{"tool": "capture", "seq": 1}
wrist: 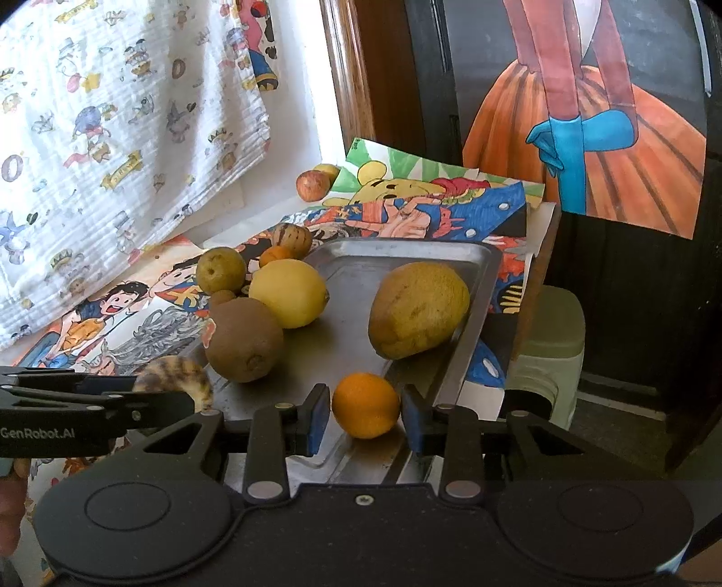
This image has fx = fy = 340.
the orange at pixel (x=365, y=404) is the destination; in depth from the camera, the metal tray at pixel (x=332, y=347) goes closer
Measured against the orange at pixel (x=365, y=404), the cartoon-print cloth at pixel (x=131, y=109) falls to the left in the image.
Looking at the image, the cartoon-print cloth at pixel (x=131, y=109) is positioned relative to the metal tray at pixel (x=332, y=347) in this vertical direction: up.
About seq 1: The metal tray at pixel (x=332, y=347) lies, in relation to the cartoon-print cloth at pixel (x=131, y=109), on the right side of it in the image.
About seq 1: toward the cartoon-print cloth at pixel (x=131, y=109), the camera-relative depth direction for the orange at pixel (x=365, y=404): farther
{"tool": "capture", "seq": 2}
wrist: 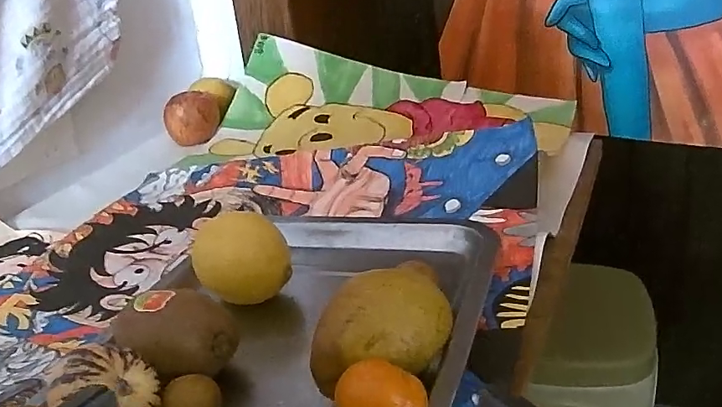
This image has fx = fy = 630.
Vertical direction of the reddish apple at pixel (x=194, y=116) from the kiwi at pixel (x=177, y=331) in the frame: up
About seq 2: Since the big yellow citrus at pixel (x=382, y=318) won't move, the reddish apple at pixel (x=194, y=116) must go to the right in the image to meet it.
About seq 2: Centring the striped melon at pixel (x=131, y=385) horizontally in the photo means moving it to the right.
